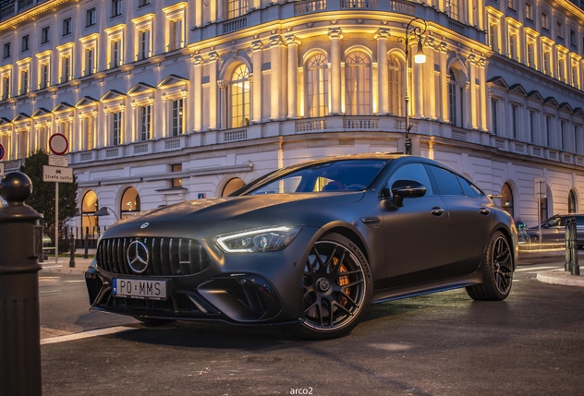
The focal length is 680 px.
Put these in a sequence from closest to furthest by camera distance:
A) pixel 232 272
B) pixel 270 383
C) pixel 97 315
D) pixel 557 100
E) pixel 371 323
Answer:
pixel 270 383
pixel 232 272
pixel 371 323
pixel 97 315
pixel 557 100

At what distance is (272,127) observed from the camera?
30.4 meters

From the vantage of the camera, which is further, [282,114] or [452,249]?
[282,114]

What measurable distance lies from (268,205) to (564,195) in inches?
1644

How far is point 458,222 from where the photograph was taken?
6646mm

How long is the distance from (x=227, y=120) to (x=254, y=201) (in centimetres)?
2865

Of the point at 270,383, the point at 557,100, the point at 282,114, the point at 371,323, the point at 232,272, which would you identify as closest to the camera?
the point at 270,383

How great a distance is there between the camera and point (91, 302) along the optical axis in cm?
549

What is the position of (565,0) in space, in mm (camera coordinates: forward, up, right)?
(45340, 13280, 18400)

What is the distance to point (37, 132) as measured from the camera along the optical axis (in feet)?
152

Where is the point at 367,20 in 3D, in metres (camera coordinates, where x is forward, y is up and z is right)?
(29.27, 7.69, 3.26)

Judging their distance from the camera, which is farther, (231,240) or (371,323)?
(371,323)

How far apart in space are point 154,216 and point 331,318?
5.09ft

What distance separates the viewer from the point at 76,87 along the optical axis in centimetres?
4295

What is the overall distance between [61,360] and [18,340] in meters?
2.06

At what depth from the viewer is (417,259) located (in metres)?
5.97

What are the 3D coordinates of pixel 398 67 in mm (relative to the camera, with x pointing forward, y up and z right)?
(30536, 5891, 4826)

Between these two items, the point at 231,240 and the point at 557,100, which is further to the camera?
the point at 557,100

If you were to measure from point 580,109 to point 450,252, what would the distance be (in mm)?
45427

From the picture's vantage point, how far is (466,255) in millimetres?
6717

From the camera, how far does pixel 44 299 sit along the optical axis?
8.84 metres

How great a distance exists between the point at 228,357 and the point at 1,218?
2.13m

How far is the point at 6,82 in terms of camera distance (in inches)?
1962
